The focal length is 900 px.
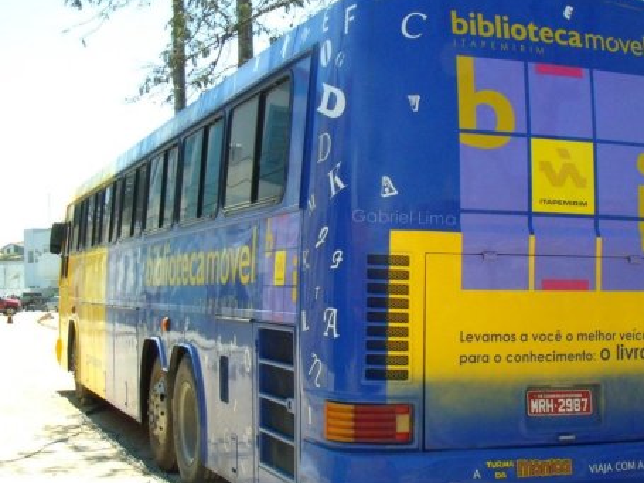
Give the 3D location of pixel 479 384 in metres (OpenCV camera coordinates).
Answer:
(0.83, 0.76, 4.71)

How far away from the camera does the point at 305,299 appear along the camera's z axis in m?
4.91

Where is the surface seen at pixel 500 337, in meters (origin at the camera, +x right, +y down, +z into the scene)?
(0.95, 0.51, 4.77)

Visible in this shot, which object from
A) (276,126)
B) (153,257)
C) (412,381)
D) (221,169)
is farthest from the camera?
(153,257)

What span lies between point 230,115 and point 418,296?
2480 mm

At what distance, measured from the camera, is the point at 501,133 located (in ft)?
16.1

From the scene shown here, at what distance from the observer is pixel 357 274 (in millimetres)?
4604

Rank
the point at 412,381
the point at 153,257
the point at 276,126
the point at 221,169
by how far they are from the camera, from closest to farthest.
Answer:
the point at 412,381
the point at 276,126
the point at 221,169
the point at 153,257

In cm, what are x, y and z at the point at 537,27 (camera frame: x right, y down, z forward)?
(122, -121, 507)

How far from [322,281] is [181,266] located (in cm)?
298

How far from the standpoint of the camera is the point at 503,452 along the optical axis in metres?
4.68

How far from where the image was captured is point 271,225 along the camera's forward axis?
5.49 meters

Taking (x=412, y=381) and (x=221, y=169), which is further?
(x=221, y=169)

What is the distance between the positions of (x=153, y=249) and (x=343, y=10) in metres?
4.14

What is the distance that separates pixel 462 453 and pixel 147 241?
16.2 ft

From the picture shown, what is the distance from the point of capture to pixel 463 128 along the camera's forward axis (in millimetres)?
4859

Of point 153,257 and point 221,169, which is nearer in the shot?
point 221,169

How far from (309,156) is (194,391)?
2.71 m

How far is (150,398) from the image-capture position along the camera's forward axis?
8.61 m

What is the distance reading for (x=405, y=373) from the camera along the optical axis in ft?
15.1

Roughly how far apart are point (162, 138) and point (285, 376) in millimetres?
3884

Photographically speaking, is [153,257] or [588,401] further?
[153,257]

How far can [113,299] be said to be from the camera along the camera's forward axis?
10397 mm
